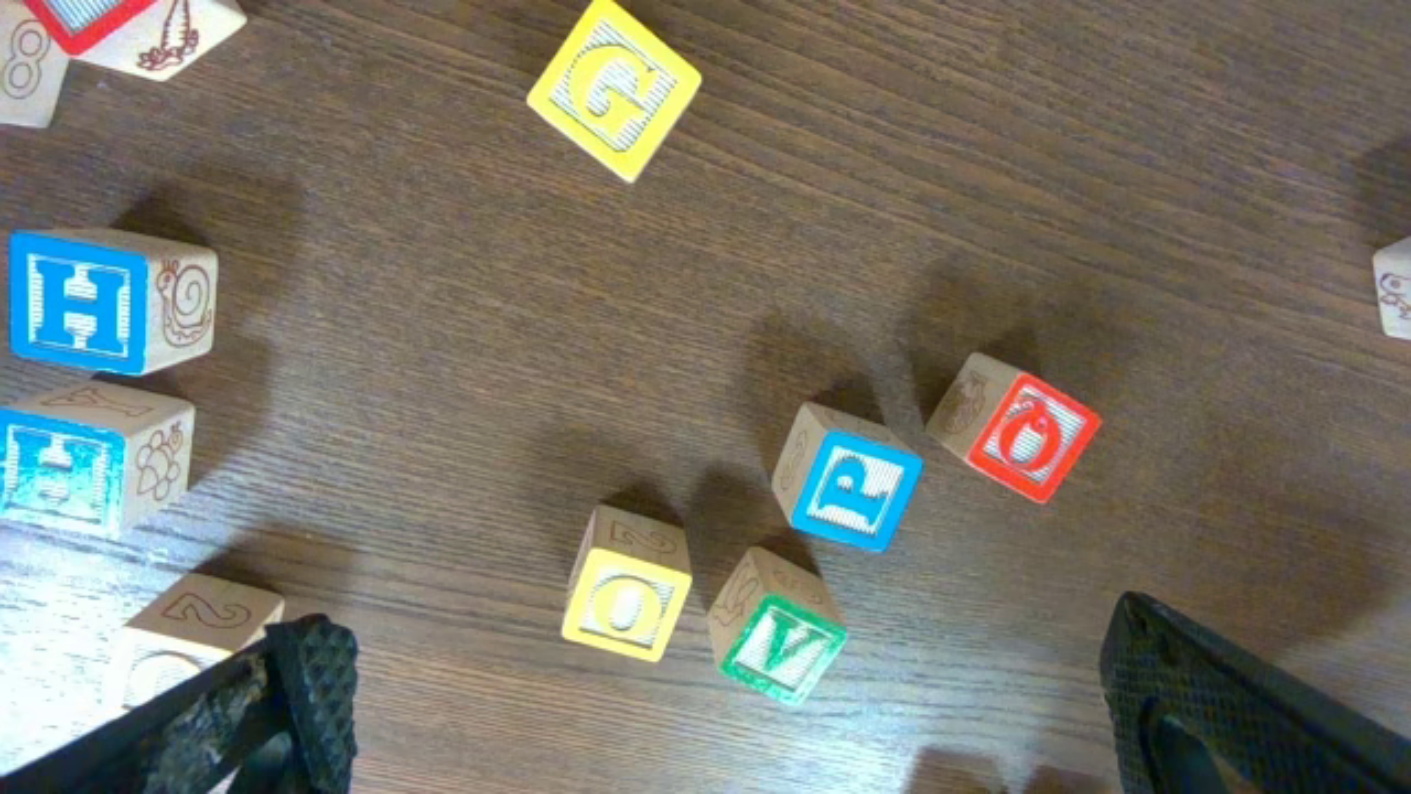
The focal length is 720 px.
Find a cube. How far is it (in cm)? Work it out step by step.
Location: (614, 89)
Endpoints: (562, 49), (668, 128)
Apparent size = √((668 - 562)² + (128 - 49)²) = 132 px
Physical size ≈ 3.0 cm
Distance from the camera = focal length × physical size / apparent size = 720 × 3.0 / 132 = 16.4 cm
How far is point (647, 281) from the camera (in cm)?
21.1
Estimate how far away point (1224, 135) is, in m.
0.215
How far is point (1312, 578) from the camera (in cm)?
26.0
